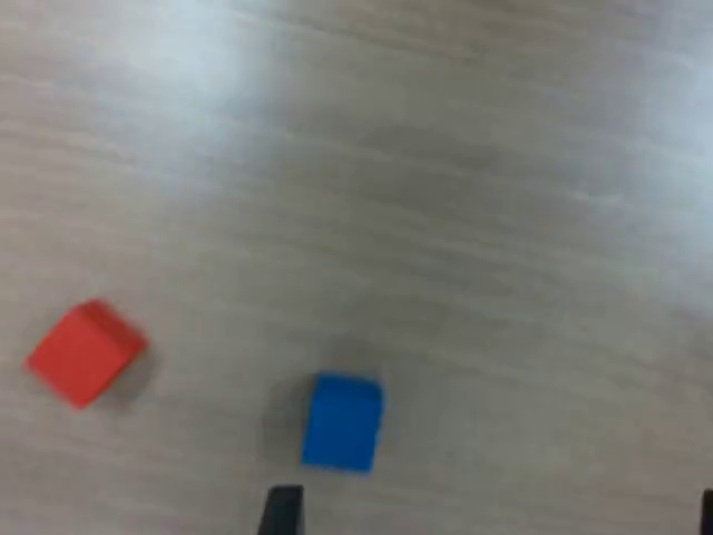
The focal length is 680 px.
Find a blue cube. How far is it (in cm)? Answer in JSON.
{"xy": [348, 404], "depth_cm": 23.7}
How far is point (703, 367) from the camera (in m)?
0.263
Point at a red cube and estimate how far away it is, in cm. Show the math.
Position in the image: (93, 344)
Endpoints: (54, 387), (119, 316)
Size in the image = √((119 - 54)² + (387 - 316)²) = 96 px
True size ≈ 3.4 cm
Depth = focal length × true size / size in the image = 680 × 3.4 / 96 = 24.1 cm
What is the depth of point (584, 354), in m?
0.263
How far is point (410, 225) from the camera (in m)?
0.258
